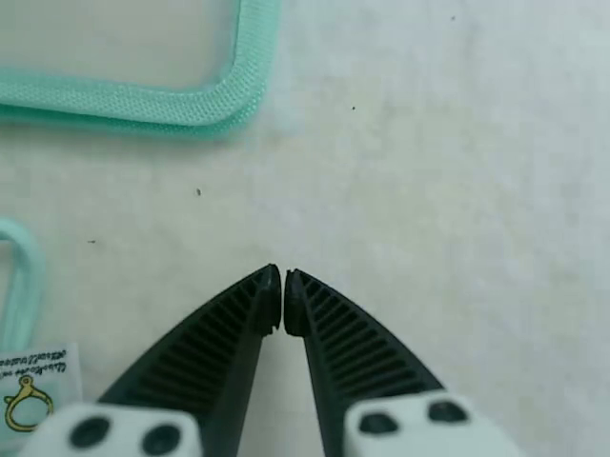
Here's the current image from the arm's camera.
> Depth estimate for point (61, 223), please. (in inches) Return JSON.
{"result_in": 6.6}
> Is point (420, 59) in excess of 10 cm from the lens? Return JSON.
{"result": true}
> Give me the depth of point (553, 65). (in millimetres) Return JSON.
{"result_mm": 187}
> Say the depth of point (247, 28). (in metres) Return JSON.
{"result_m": 0.172}
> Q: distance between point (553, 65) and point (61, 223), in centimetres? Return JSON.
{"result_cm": 21.4}
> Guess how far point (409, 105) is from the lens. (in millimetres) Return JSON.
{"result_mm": 181}
